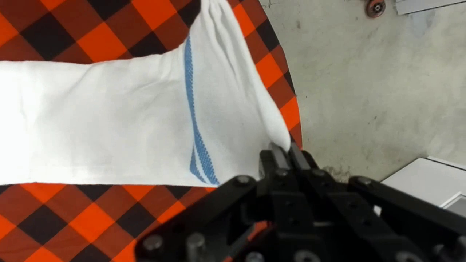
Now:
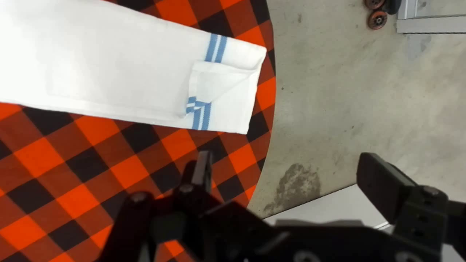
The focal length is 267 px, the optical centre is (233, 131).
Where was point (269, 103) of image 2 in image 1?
[297, 121]
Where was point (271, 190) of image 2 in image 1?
hidden
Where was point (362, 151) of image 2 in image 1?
[390, 139]
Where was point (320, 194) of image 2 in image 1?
hidden
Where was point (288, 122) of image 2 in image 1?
[309, 126]
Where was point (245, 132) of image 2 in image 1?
hidden
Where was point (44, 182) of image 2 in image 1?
[100, 246]
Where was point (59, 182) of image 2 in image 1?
[113, 242]
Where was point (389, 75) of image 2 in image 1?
[400, 58]
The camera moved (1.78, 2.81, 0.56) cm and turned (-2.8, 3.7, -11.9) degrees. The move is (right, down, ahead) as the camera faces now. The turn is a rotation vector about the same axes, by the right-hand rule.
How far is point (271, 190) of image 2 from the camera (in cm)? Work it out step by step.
In image 1: hidden, so can't triangulate
Depth ≈ 146.1 cm
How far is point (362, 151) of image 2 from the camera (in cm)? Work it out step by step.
In image 1: (390, 139)
Lens distortion: small
Corrected for the turn = (390, 139) rotated by (2.8, -3.7, 11.9) degrees = (364, 155)
Parallax in y = 155 - 151 = 4 px, too small to triangulate
Depth ≈ 160.7 cm
